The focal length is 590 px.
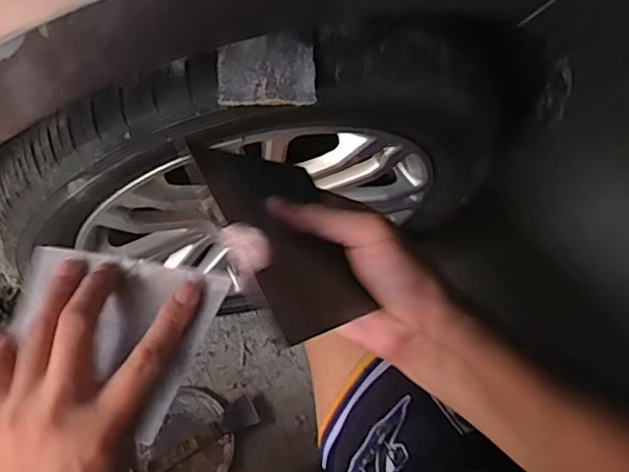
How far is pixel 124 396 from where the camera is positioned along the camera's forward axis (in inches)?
11.91

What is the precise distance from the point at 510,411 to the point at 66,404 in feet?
0.88

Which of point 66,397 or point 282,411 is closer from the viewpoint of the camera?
point 66,397

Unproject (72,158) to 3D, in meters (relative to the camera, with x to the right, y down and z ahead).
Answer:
(-0.196, -0.062, 0.456)

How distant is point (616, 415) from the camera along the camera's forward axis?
1.19 m

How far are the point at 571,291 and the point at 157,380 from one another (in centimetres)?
96.1

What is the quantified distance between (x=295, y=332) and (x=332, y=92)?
0.23 m

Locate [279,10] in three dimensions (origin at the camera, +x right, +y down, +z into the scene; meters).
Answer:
(-0.028, -0.170, 0.440)

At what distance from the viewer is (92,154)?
451 millimetres

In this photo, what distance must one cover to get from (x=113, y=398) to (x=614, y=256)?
971mm

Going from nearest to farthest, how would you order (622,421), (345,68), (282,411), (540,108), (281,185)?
(281,185) → (345,68) → (540,108) → (282,411) → (622,421)

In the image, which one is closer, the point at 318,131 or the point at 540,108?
the point at 318,131

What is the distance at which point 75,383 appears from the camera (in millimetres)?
302

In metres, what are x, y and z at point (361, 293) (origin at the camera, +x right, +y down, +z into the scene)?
(0.026, 0.034, 0.361)

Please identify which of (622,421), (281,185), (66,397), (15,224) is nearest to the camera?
(66,397)

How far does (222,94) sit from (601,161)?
0.78 m

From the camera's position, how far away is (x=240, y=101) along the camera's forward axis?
1.389 feet

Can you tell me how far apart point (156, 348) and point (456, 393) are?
0.19 metres

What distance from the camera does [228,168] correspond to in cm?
36.3

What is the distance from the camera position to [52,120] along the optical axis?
1.481ft

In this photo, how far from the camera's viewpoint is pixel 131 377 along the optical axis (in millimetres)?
306

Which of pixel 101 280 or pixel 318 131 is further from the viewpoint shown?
pixel 318 131

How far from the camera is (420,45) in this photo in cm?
49.2
